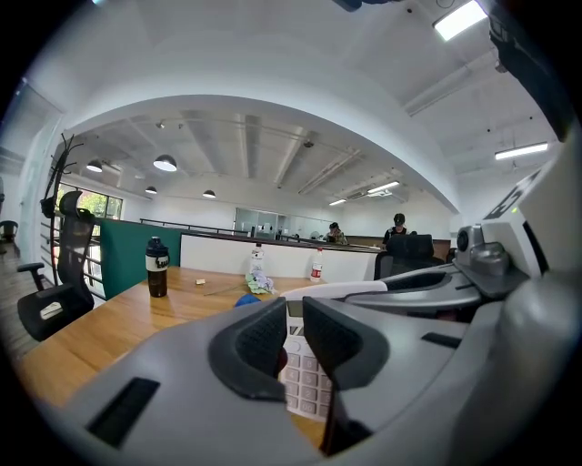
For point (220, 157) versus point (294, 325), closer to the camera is point (294, 325).
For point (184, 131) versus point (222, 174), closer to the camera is point (184, 131).
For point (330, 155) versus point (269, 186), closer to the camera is point (330, 155).
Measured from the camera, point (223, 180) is 4.93 meters away.
